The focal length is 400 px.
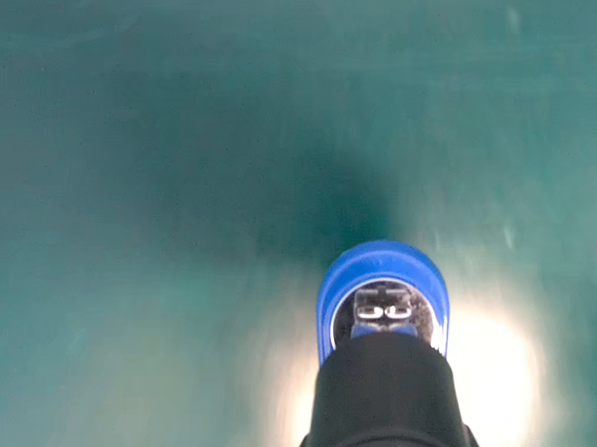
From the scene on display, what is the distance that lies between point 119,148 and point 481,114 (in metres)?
0.119

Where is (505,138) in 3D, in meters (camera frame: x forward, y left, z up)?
(0.127, -0.072, 0.027)

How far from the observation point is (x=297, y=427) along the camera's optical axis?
156mm

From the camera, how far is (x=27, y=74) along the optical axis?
0.140 metres

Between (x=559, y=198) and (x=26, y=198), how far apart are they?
0.179m

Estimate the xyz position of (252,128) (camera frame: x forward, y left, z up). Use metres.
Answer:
(0.136, 0.013, 0.029)

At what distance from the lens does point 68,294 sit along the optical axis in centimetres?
15.3

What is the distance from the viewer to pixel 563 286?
0.134 m

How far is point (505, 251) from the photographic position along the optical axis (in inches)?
5.29

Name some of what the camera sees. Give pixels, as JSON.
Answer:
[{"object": "stapler", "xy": [384, 268]}]

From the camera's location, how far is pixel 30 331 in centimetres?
15.7

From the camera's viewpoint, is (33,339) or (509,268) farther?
(33,339)

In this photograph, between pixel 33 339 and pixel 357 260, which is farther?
pixel 33 339

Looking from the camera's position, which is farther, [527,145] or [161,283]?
[161,283]

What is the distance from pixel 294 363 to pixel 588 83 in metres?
0.140

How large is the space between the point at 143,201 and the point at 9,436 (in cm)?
9.3

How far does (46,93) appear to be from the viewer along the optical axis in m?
0.141

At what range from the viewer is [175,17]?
0.432 ft
